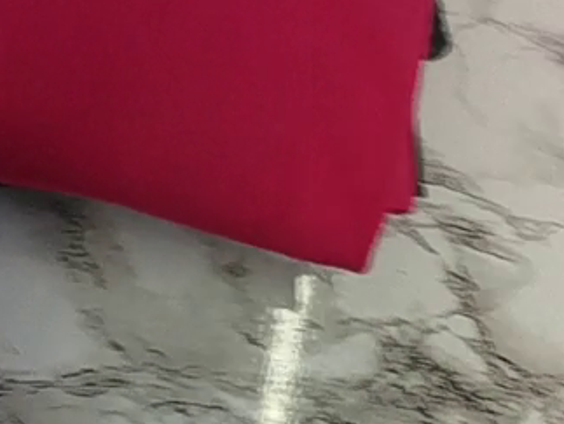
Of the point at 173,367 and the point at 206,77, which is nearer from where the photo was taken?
the point at 206,77

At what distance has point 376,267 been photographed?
0.256m

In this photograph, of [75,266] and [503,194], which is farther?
[503,194]

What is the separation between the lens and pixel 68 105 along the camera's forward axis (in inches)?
6.71

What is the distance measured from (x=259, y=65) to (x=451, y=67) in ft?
0.495

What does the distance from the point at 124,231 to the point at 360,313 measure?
105 mm

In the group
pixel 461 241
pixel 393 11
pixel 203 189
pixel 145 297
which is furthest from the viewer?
pixel 461 241

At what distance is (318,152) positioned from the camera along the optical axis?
192mm

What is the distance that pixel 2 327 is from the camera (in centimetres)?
21.2

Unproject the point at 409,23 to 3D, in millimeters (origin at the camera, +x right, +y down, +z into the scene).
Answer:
(46, -71, 210)

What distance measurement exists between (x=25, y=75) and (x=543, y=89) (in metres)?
0.274

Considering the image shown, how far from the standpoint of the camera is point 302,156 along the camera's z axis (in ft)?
0.624

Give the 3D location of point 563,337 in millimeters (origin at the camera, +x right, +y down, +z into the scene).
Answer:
(141, 61, 268)

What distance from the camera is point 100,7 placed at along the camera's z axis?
0.181 meters

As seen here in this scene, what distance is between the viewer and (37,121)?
167 mm

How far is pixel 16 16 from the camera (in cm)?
17.3

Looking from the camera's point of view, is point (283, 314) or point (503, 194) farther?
point (503, 194)

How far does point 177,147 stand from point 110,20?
0.049 metres

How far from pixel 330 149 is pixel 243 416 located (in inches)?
4.34

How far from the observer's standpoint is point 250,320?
23.6cm

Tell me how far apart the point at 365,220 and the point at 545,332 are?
0.136m

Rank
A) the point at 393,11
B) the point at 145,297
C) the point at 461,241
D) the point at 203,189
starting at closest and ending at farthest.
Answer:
the point at 203,189 < the point at 393,11 < the point at 145,297 < the point at 461,241

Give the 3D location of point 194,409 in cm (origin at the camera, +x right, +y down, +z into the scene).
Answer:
(-3.5, 7.6, 22.0)
